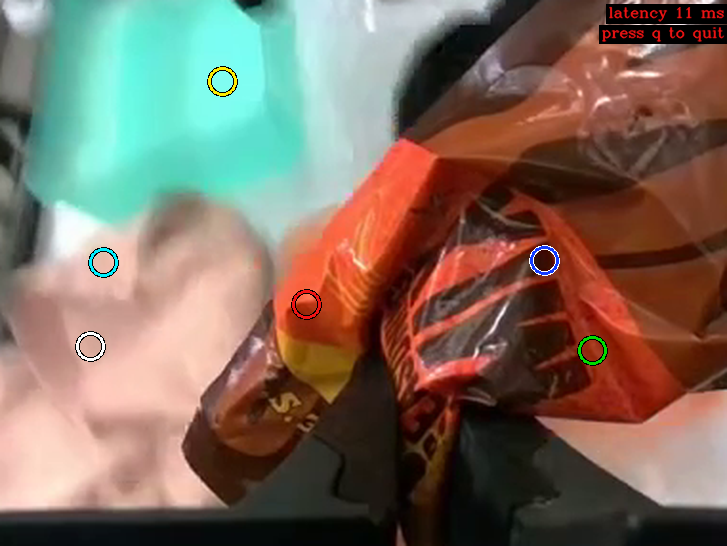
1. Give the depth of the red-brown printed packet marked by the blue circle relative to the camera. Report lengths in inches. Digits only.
3.3
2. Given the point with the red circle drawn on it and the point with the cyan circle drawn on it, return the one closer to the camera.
point with the red circle drawn on it
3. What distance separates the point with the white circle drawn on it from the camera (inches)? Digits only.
16.3
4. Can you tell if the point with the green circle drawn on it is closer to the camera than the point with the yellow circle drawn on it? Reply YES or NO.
YES
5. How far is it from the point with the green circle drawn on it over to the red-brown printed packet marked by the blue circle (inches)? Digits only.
0.6
